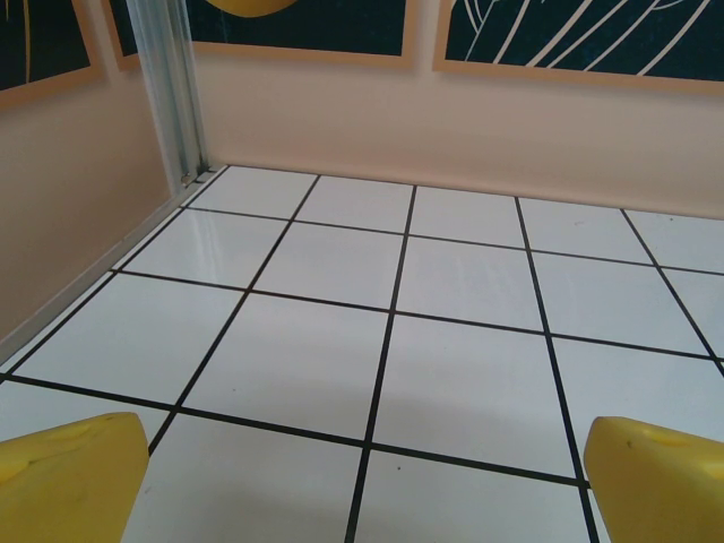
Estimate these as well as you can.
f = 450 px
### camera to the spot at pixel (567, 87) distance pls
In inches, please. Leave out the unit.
16.4

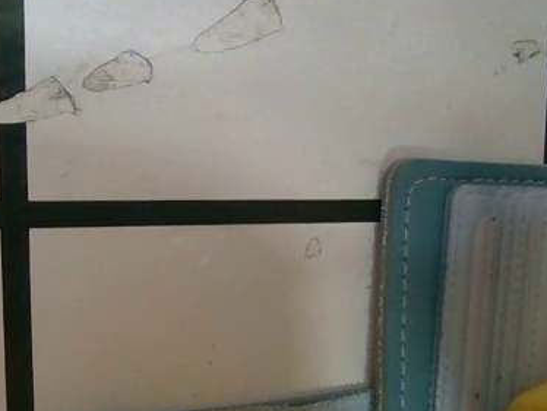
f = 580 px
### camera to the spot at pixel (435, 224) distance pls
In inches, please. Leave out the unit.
4.2

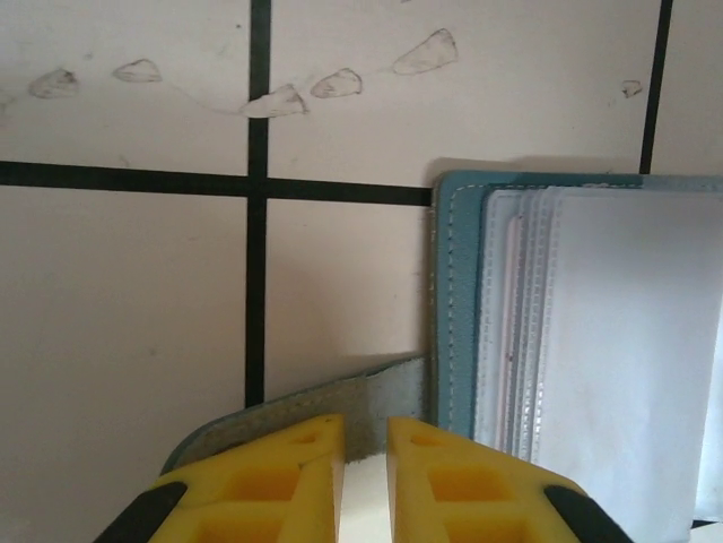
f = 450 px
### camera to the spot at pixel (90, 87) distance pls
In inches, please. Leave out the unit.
3.0

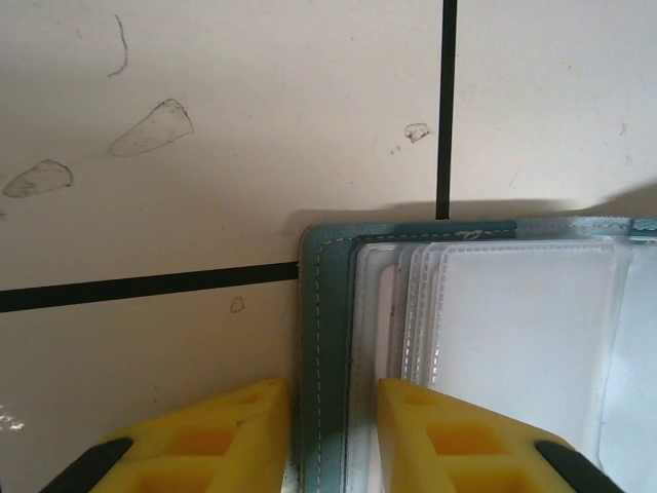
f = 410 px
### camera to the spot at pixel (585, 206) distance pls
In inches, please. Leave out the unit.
4.7

